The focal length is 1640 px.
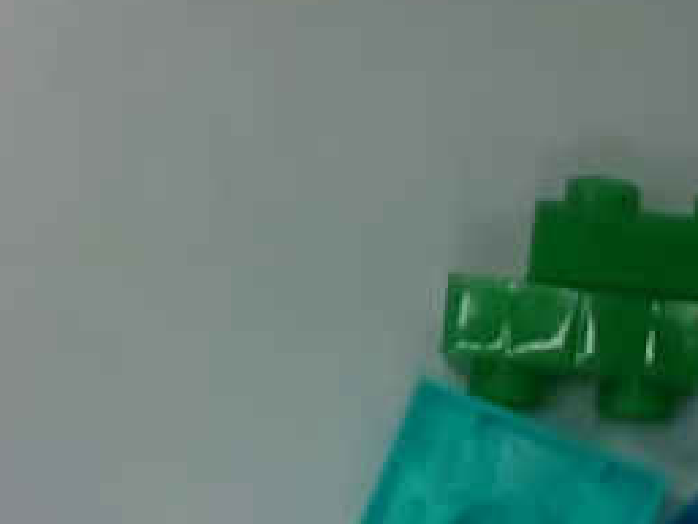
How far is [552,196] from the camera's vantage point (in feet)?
0.67

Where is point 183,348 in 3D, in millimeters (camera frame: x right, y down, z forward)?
(-21, 11, 207)

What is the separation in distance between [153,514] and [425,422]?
0.122 ft

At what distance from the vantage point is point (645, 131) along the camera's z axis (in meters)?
0.21

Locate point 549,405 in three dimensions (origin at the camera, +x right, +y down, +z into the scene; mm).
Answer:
(24, 17, 199)

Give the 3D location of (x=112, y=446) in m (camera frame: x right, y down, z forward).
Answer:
(-0.029, 0.023, 0.205)

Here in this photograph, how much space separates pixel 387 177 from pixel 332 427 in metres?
0.03

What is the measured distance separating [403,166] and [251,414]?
36 millimetres

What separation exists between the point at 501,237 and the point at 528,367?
2.1 centimetres

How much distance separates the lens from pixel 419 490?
0.624ft

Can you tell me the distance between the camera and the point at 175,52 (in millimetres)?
214

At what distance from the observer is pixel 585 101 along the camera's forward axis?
0.21 meters

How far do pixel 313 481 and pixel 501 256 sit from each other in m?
0.04

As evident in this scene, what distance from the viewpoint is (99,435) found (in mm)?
206

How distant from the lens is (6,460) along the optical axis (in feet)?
0.68

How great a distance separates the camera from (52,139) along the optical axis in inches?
8.42

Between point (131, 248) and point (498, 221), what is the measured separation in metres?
0.05

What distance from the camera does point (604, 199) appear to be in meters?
0.19
